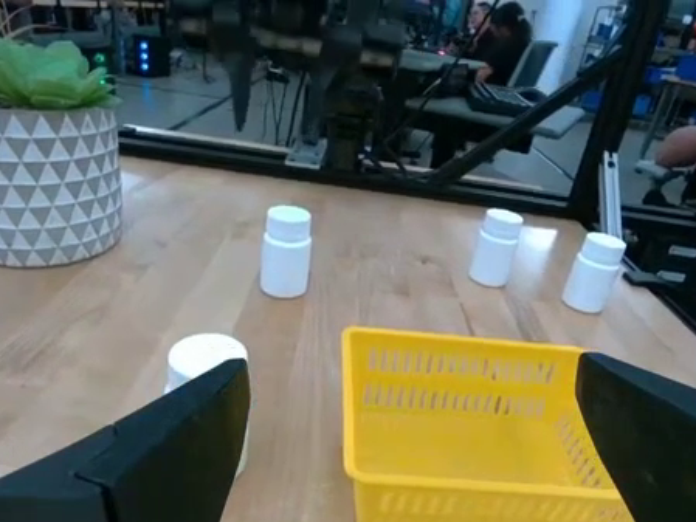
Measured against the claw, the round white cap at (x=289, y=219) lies left.
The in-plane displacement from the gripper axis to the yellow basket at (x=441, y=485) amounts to 2.2 cm right and 9.4 cm down.
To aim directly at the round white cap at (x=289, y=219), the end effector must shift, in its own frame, down.
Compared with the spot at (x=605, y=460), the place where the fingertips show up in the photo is higher.
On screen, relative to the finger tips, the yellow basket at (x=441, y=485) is lower.
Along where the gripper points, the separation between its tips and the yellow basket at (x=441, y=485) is 7.0 cm.
